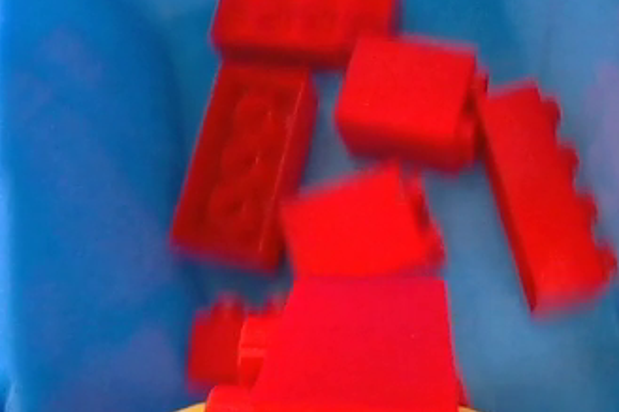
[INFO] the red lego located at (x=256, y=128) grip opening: 0.04 metres
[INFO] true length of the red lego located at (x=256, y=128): 0.07 metres
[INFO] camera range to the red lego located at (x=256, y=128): 0.24 metres
